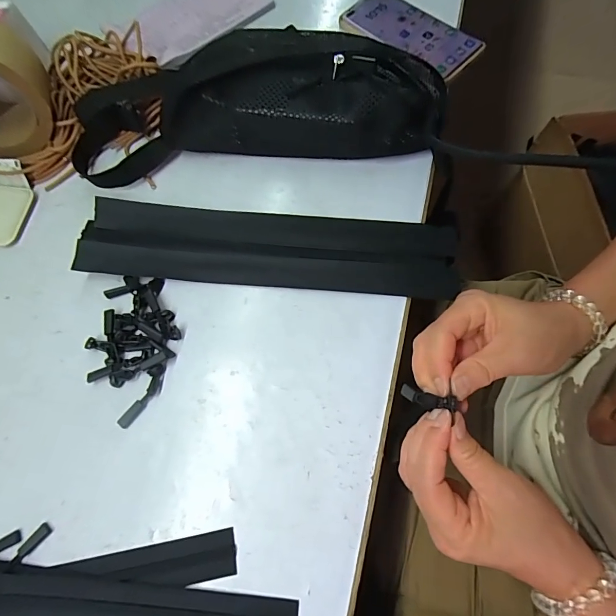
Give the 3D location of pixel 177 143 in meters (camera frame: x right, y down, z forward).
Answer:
(-0.135, -0.170, 0.388)

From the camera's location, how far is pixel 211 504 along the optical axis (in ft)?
0.945

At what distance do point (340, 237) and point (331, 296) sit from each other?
0.062 metres

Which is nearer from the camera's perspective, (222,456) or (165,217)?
(222,456)

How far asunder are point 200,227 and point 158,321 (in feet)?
0.333

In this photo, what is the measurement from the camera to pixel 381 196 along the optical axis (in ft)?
1.236

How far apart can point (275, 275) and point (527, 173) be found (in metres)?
0.834

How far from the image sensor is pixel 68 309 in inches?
13.83

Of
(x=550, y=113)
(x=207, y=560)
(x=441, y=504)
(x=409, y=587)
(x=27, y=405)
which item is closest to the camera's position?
(x=441, y=504)

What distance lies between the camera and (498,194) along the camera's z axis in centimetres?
104.4

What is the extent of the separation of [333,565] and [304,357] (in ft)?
0.512

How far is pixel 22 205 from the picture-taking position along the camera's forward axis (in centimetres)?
39.1

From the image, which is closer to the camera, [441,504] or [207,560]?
[441,504]

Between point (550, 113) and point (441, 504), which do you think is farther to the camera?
point (550, 113)

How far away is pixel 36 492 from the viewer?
0.299 metres

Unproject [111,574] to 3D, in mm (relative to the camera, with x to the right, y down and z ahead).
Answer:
(-143, 195, 274)

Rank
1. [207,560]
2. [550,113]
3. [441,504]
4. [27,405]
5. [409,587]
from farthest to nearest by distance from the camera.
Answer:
[550,113] > [409,587] > [27,405] > [207,560] > [441,504]

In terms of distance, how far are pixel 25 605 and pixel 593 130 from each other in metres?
1.213

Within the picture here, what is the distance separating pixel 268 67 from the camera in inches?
13.55

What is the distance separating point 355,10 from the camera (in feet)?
1.485

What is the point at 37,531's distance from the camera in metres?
0.287

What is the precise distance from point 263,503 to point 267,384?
0.090 m

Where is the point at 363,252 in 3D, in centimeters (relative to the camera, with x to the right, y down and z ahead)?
(5.2, -5.3, 35.0)
